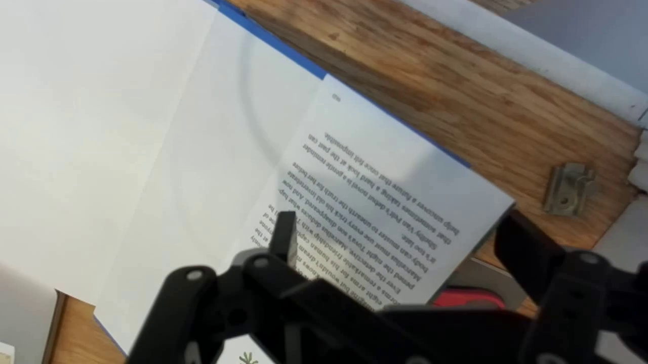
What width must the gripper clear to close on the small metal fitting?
1.1 in
